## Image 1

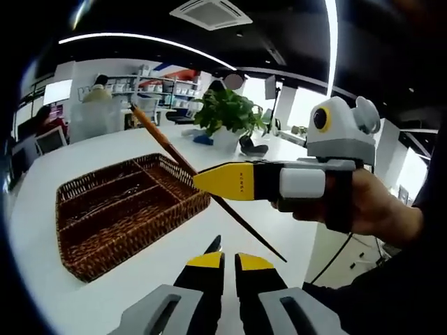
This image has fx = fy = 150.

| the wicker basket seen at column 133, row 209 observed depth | 0.25 m |
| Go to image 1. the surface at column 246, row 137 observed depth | 0.76 m |
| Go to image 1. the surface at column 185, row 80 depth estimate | 4.20 m |
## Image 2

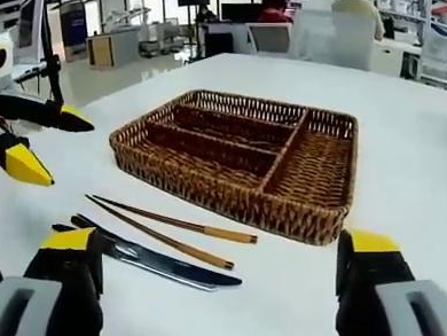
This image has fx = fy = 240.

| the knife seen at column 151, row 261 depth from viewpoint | 0.23 m |
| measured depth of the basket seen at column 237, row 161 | 0.35 m |
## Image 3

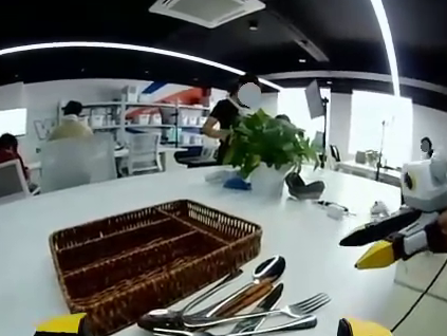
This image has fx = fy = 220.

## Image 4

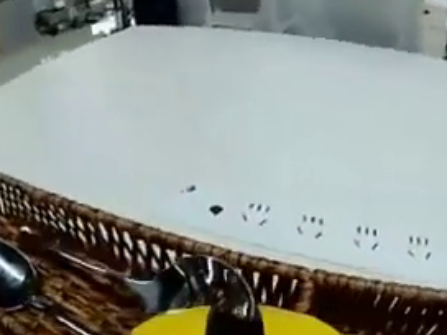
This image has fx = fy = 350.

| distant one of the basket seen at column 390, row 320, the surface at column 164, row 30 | the surface at column 164, row 30 |
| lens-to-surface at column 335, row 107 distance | 0.42 m |
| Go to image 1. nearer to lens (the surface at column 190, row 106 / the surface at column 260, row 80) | the surface at column 260, row 80 |
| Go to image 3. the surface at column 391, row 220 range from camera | 0.25 m |
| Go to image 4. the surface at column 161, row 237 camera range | 0.18 m |
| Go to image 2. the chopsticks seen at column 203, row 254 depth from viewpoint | 0.24 m |
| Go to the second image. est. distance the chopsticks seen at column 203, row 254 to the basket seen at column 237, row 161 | 0.15 m |
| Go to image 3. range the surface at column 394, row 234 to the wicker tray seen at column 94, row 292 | 0.41 m |
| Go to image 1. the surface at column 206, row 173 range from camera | 0.11 m |
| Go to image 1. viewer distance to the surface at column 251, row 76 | 4.16 m |
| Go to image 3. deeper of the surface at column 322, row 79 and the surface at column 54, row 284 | the surface at column 322, row 79 |
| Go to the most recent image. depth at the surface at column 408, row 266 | 0.21 m |
